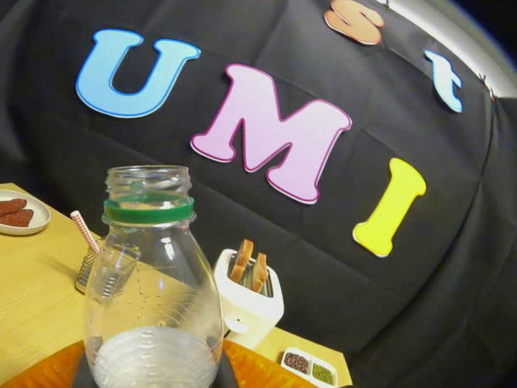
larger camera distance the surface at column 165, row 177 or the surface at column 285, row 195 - the surface at column 285, row 195
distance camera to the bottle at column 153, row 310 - 8.2 centimeters
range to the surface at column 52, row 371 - 6.9 centimeters
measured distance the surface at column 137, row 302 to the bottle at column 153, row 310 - 0.6 centimeters
